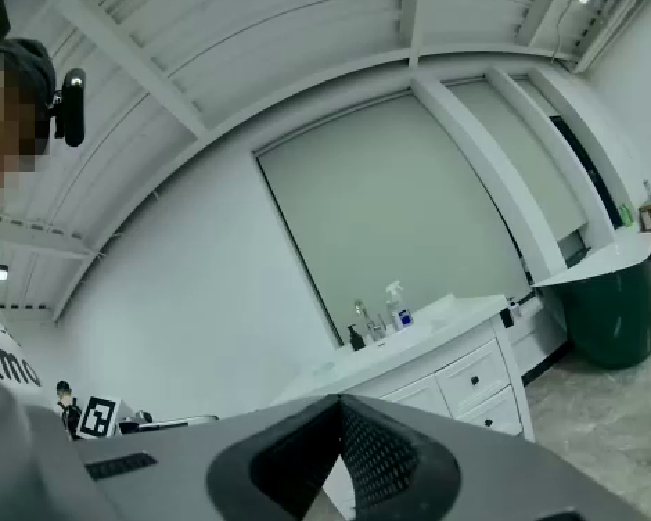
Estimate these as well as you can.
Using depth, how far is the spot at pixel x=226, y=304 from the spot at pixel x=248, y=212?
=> 66 centimetres
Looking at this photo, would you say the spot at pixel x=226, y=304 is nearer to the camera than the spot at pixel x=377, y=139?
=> yes
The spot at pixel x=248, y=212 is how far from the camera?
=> 148 centimetres
